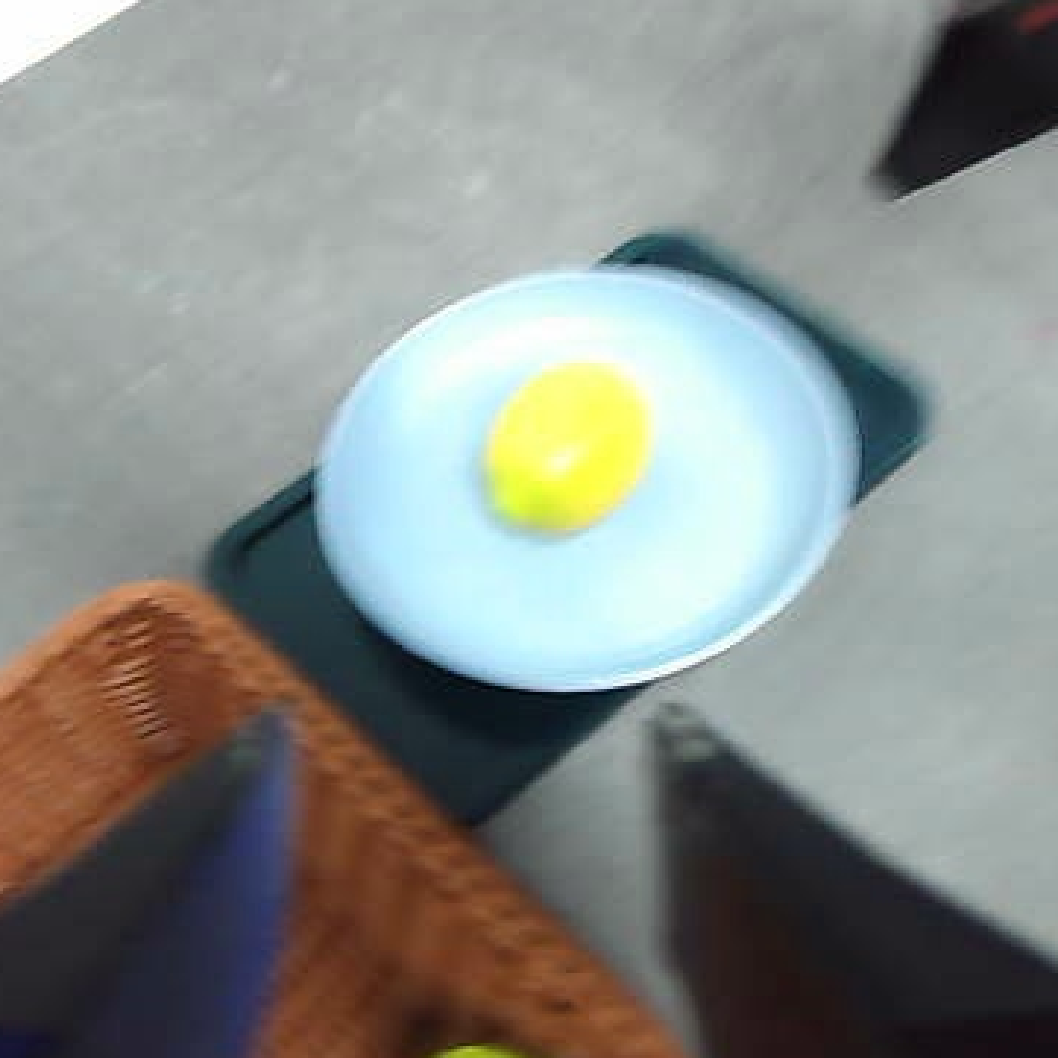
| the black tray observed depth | 0.475m |
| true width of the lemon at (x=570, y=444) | 0.061m |
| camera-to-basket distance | 0.409m |
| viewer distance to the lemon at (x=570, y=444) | 0.489m |
